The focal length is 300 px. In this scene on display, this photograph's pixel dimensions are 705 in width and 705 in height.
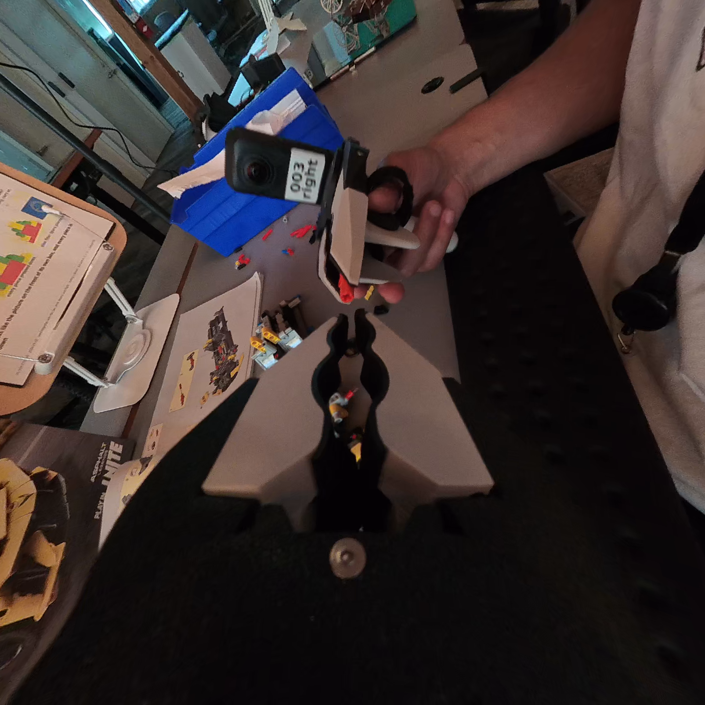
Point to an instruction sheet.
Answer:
(213, 351)

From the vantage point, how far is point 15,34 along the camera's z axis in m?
3.248

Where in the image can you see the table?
[412,335]

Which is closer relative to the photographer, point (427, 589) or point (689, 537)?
point (427, 589)

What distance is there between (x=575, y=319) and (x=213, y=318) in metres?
0.467

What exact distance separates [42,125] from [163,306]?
483.0 centimetres

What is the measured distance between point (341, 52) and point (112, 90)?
562.4cm

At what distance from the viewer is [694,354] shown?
0.515 feet

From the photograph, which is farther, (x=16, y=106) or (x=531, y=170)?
(x=16, y=106)

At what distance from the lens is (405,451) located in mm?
72

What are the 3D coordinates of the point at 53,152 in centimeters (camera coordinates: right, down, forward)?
(-343.4, -229.3, 339.2)

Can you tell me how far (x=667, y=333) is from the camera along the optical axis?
191mm

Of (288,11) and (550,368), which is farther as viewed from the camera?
(288,11)

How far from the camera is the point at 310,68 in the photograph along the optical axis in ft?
2.510

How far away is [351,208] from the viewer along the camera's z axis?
0.168 metres

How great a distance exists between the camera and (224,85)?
4346mm

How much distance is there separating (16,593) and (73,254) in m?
0.416

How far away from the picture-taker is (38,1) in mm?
3533

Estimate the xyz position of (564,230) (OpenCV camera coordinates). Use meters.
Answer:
(0.173, -0.100, 0.242)
